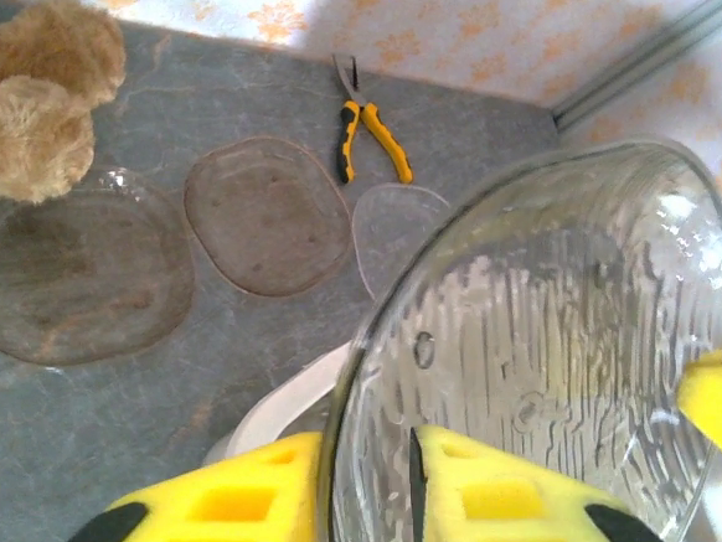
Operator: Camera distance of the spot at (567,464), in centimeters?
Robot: The spot at (567,464) sits about 15.3 centimeters away.
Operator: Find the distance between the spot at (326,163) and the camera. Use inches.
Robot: That's 19.2 inches.
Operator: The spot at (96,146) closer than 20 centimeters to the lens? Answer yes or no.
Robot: No
